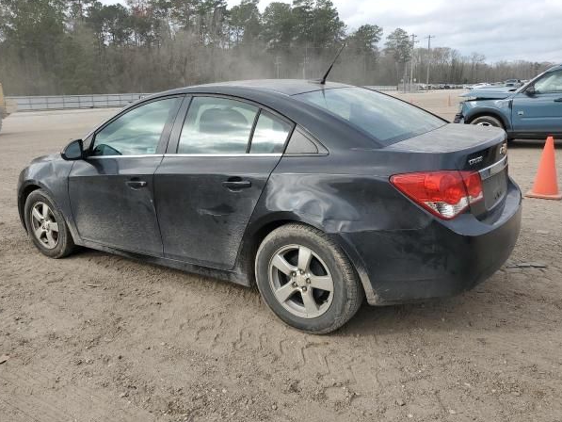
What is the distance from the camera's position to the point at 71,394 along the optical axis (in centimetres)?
272

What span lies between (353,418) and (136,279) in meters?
2.39

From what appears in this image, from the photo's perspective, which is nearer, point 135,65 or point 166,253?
point 166,253

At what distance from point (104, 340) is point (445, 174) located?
2.34 metres

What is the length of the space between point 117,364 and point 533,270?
3.27 meters

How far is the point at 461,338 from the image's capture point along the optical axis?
3156 millimetres

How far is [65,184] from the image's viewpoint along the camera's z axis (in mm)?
4351

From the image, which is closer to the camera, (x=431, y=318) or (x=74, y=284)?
(x=431, y=318)

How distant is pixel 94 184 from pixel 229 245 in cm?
141

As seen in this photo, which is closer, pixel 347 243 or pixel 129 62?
pixel 347 243

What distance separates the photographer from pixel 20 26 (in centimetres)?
5926

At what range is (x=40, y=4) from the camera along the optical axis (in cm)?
5888

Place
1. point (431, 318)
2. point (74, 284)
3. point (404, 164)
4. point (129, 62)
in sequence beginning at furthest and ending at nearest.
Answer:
point (129, 62)
point (74, 284)
point (431, 318)
point (404, 164)

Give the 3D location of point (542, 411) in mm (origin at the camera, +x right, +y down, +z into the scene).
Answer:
(1257, 961, 2458)

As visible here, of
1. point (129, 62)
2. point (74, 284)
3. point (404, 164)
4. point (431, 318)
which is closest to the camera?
point (404, 164)

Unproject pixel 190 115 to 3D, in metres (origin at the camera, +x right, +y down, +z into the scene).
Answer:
(-0.66, -0.69, 3.69)

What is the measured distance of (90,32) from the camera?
2723 inches

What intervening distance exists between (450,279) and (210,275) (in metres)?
1.65

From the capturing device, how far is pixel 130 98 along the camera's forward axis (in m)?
49.0

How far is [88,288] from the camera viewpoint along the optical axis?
406 cm

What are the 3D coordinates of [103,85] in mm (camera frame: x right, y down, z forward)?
(-24290, -17155, 69264)

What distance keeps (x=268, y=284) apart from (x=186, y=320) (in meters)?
0.67

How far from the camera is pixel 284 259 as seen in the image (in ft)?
10.6
